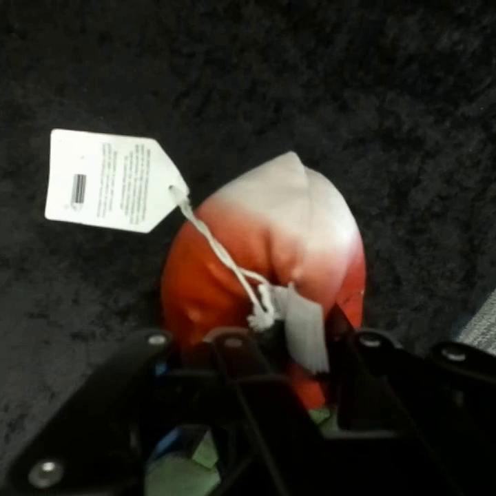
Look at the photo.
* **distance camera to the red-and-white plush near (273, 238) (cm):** 14
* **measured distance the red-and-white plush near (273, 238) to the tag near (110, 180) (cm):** 7
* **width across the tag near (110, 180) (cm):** 3
